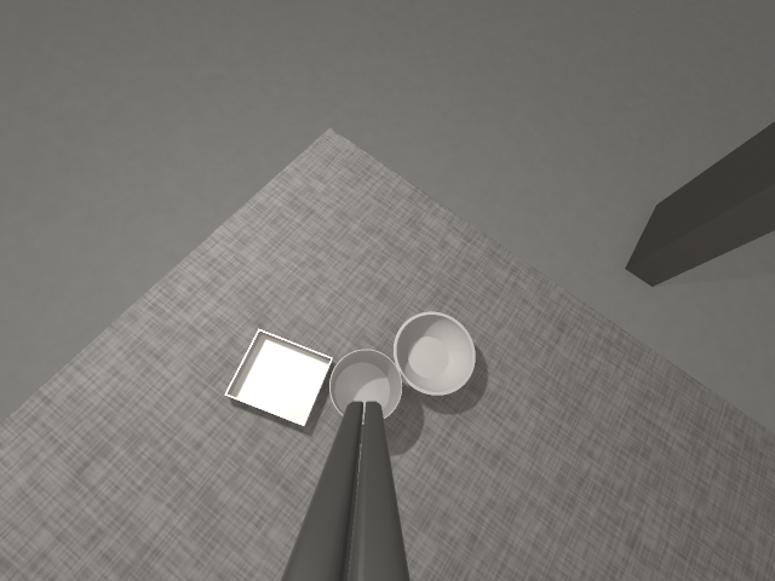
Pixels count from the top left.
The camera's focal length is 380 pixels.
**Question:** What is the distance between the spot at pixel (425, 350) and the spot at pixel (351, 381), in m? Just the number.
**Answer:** 0.111

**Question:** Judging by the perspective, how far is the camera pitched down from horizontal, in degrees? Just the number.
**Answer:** 68

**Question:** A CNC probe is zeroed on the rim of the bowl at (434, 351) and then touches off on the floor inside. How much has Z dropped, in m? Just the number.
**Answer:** 0.034

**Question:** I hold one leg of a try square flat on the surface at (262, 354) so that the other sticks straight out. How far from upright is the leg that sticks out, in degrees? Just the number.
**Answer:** 0

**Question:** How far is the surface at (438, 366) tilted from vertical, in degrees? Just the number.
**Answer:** 89

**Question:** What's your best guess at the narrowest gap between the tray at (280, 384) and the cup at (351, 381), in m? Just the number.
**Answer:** 0.011

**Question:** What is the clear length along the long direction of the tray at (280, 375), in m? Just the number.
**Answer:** 0.099

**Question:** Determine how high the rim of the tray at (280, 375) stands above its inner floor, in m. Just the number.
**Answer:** 0.019

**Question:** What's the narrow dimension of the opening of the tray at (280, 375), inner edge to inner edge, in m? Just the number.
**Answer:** 0.085

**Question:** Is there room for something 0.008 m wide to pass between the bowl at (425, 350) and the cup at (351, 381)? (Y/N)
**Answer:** N

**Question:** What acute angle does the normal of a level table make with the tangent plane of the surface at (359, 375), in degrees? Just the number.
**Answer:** 90

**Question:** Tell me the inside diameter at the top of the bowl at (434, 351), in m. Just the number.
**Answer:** 0.102

